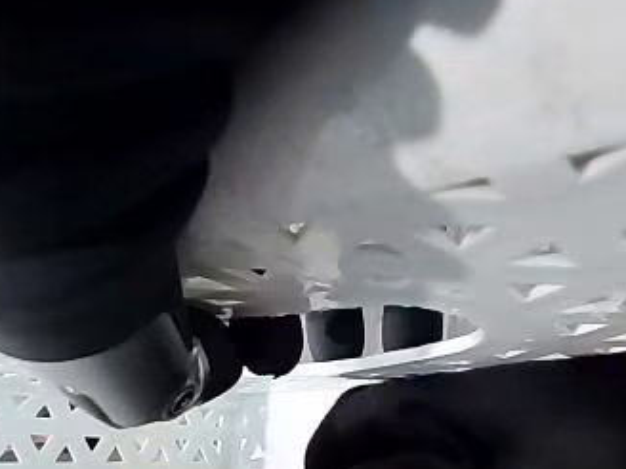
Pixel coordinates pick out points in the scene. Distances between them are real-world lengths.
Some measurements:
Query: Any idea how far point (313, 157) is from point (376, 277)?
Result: about 36 mm
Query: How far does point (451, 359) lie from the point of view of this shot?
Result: about 146 mm
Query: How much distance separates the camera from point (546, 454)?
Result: about 133 mm
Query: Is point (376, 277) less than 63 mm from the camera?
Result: no
